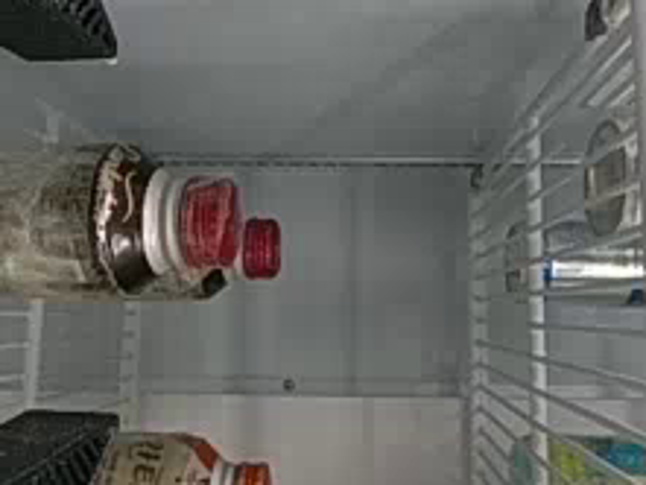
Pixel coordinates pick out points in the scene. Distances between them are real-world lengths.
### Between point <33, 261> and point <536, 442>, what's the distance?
Approximately 26 centimeters

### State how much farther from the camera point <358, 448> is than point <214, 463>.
Approximately 14 centimeters

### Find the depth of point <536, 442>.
Approximately 33 centimeters

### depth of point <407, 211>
Approximately 54 centimeters

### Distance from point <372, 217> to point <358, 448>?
Approximately 19 centimeters

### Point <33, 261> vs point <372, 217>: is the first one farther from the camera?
No

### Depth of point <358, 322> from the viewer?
Approximately 54 centimeters

